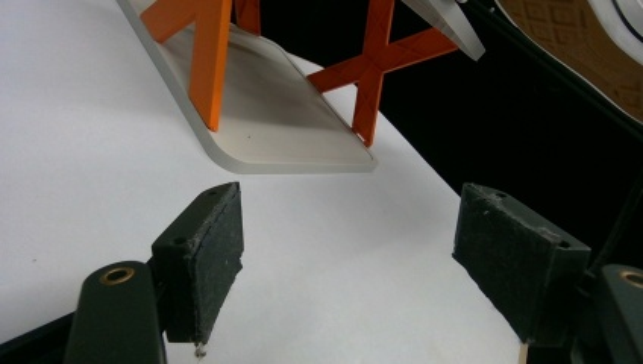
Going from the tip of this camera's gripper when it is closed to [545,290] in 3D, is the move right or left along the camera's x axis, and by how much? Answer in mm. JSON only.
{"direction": "right", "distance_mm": 40}

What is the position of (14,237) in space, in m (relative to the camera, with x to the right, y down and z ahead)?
(-0.118, 0.021, 0.125)

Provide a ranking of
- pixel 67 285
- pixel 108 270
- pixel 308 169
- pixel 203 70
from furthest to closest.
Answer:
pixel 308 169
pixel 203 70
pixel 67 285
pixel 108 270

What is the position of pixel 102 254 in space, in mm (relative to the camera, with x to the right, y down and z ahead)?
(-94, 31, 141)

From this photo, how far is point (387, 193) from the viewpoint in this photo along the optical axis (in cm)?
38.8

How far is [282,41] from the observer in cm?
171.6

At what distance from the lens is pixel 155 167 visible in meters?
0.193

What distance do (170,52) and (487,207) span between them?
11.04 inches

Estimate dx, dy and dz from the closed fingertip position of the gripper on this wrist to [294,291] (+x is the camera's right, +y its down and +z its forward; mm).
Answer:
(-25, 57, 80)

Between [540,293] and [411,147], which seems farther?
[411,147]

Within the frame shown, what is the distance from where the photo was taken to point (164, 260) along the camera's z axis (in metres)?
0.066

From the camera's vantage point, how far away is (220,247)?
8.2cm

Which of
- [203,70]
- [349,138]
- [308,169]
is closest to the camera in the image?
[203,70]

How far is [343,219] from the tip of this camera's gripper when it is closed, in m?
0.174

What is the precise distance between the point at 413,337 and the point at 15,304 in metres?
0.217

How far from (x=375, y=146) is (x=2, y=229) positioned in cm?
42.3

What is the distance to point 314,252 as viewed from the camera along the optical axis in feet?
0.754

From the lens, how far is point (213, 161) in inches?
9.07

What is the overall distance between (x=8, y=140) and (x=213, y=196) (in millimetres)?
133

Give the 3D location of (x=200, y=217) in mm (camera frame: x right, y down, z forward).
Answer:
(-28, 8, 76)

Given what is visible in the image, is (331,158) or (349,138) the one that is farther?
(349,138)

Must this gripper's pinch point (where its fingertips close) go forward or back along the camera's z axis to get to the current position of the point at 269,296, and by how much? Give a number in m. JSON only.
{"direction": "forward", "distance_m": 0.066}

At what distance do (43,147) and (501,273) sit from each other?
20.0 cm

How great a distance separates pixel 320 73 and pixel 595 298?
43.0 cm

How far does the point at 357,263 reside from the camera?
0.253 m

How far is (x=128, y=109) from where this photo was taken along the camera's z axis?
8.41 inches

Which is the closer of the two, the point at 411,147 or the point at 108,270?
the point at 108,270
